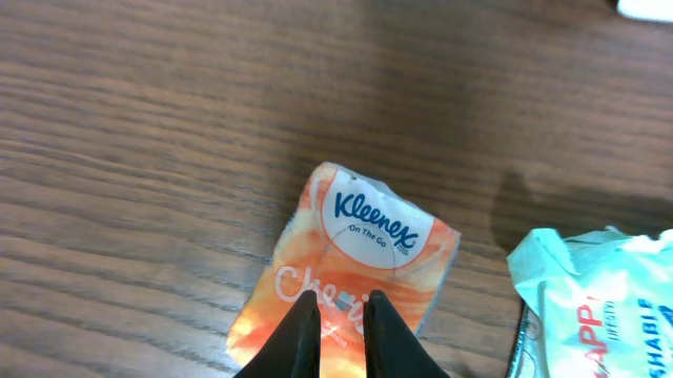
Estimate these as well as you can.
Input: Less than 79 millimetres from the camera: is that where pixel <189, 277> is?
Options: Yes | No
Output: No
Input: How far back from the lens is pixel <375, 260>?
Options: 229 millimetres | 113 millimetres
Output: 113 millimetres
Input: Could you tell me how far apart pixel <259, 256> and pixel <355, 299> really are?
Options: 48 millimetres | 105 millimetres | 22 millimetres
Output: 48 millimetres
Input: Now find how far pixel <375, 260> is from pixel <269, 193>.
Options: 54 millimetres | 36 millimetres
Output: 54 millimetres
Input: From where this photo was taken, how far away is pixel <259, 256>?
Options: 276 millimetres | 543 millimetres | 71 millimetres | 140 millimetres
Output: 140 millimetres
